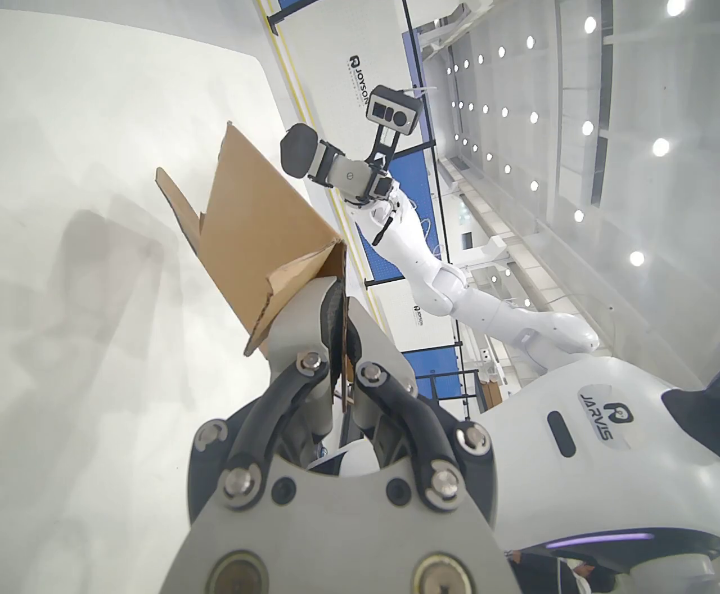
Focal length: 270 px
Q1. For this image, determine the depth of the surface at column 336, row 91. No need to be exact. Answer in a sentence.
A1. The camera sees the surface at column 336, row 91 at a depth of 250 cm.

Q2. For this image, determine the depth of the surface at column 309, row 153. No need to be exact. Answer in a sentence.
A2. The depth of the surface at column 309, row 153 is 32 cm.

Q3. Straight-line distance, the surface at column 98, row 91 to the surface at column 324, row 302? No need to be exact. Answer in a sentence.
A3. The distance separating the surface at column 98, row 91 and the surface at column 324, row 302 is roughly 29 cm.

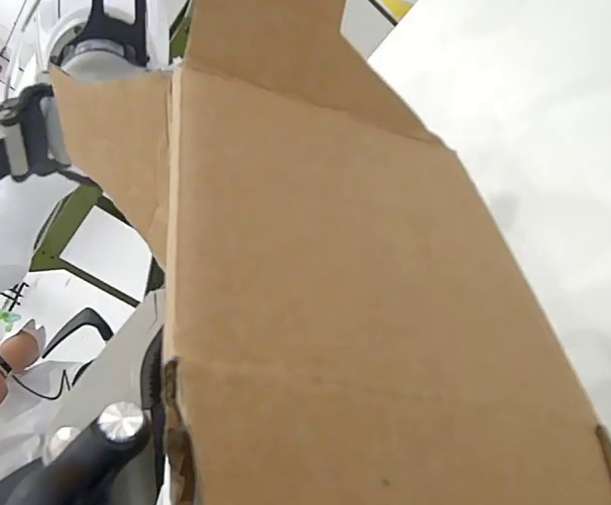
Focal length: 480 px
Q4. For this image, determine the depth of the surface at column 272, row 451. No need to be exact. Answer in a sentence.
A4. The camera sees the surface at column 272, row 451 at a depth of 7 cm.

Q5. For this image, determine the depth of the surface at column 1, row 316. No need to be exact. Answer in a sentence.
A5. The depth of the surface at column 1, row 316 is 88 cm.

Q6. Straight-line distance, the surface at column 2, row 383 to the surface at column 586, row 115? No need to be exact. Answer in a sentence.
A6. The distance separating the surface at column 2, row 383 and the surface at column 586, row 115 is roughly 92 cm.

